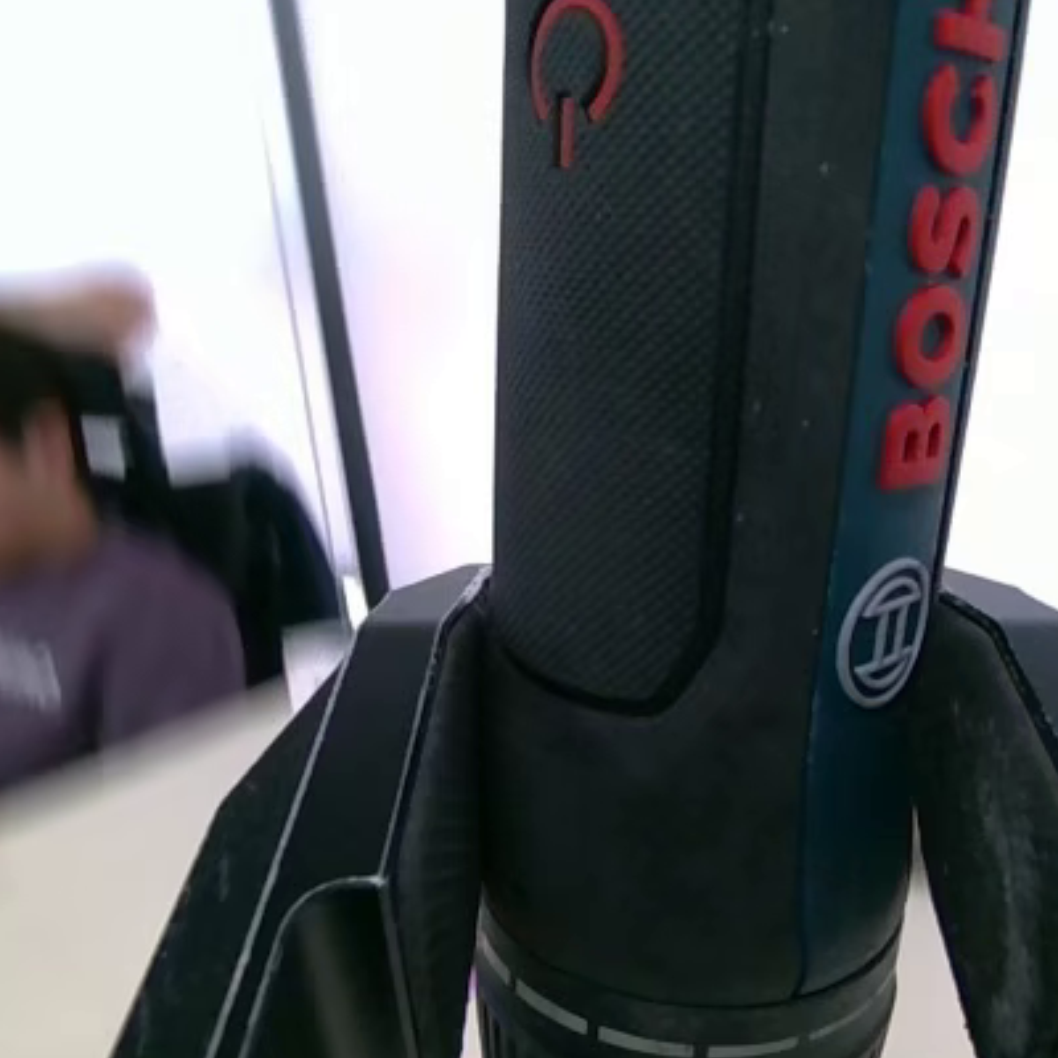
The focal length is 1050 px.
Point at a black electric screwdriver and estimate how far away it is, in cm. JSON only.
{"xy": [760, 115], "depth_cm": 6.0}
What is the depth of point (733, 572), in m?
0.068
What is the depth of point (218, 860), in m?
0.061
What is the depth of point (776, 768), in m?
0.072
